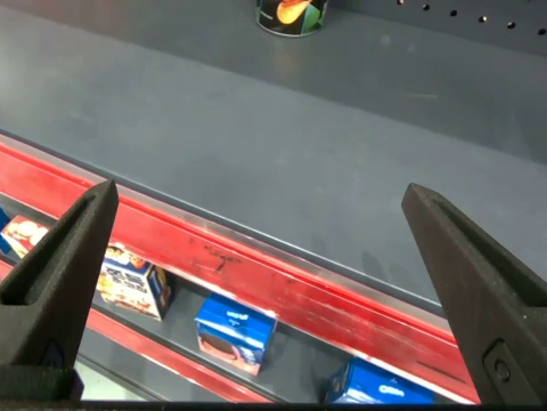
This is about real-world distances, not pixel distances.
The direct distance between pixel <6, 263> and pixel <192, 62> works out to 541 mm.
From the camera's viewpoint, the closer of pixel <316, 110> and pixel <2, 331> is pixel <2, 331>.
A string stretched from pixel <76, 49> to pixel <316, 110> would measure 241 mm.
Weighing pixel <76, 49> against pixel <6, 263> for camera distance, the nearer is pixel <76, 49>.
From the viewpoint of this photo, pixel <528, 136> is 365 mm away.
